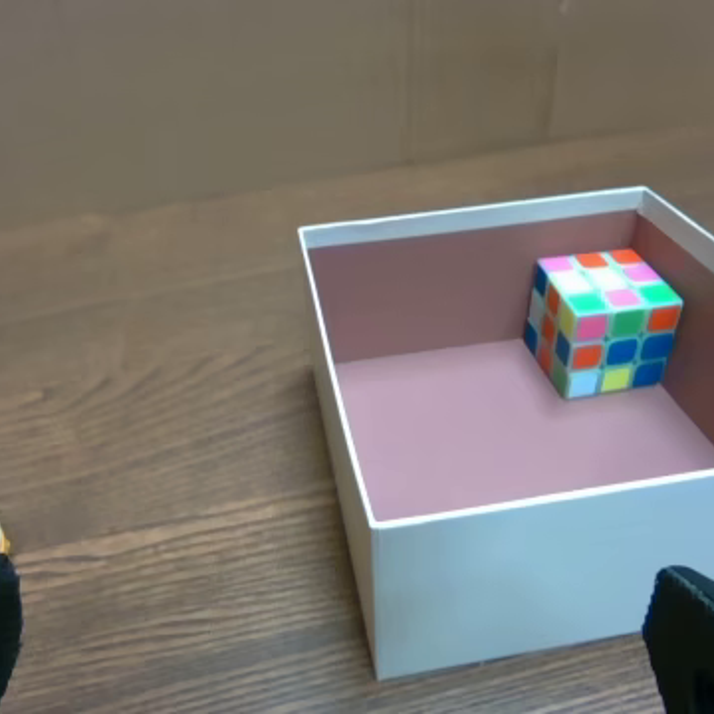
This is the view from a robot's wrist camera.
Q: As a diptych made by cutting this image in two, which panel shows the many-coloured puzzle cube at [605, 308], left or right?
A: Right
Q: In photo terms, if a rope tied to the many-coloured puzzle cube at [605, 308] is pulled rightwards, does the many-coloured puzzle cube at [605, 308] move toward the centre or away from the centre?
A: Away from the centre
